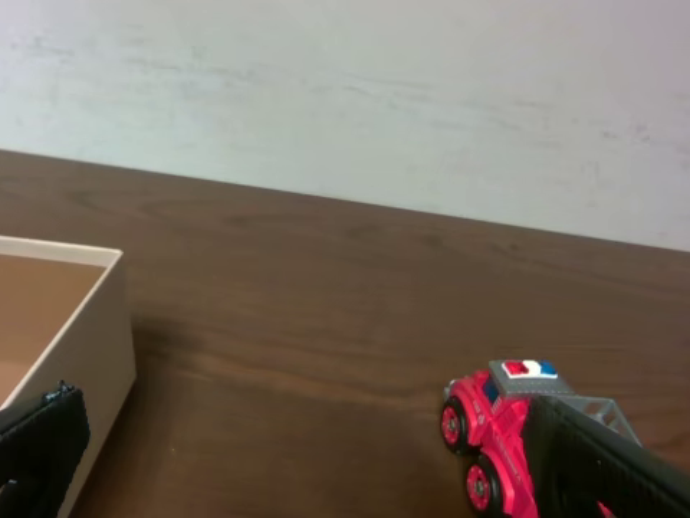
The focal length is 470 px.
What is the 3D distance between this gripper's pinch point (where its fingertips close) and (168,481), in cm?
20.0

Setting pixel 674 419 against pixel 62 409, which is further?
pixel 674 419

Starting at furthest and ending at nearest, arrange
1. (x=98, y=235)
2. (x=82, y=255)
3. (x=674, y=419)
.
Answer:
(x=98, y=235)
(x=674, y=419)
(x=82, y=255)

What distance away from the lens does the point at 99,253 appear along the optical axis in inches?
9.99

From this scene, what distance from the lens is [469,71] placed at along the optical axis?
52.0 cm

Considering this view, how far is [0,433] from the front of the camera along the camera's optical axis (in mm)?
70

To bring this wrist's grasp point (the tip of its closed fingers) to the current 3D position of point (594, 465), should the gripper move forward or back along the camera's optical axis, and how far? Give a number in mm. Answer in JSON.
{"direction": "back", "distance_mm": 18}

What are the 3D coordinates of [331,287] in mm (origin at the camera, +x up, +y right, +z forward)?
(-26, -14, 438)

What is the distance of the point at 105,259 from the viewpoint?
25.4cm

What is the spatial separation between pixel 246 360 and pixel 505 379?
177mm

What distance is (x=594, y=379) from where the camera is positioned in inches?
15.18

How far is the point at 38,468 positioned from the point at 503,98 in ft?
1.813

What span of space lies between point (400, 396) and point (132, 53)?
488mm

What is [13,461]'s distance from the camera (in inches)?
2.75

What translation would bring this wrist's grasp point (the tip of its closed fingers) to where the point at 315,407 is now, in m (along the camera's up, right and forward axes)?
(-0.065, -0.011, 0.218)

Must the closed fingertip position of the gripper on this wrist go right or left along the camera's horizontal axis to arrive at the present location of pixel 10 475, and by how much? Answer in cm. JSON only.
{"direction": "left", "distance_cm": 4.4}

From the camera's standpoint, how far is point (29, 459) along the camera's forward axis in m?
0.074

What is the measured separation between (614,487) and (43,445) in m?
0.093

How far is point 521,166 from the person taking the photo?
571 millimetres

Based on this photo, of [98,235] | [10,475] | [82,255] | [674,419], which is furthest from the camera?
[98,235]

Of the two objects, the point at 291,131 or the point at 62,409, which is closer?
the point at 62,409

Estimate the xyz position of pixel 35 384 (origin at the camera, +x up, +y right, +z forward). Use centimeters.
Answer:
(-5.0, -12.3, 17.4)

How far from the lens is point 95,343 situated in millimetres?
230

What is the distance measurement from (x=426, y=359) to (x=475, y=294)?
11.9 cm

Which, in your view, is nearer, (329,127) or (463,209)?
(329,127)

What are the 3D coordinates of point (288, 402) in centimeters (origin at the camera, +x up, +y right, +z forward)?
(-9.7, -3.9, 31.3)

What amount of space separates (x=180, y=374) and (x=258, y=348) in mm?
61
